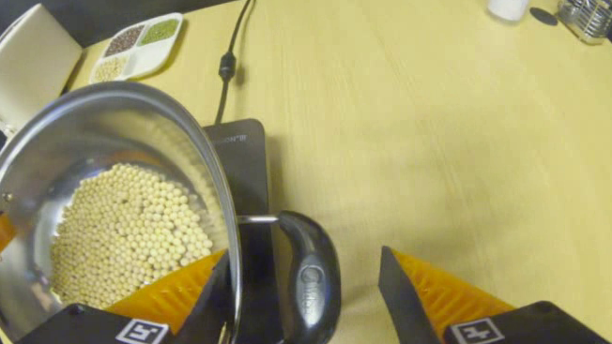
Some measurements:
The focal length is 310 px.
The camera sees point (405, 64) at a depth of 11 inches.
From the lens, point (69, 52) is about 14 inches away.
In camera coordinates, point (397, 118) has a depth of 10 inches.
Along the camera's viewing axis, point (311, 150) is 10 inches out.
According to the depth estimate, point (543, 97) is 9 inches from the camera.
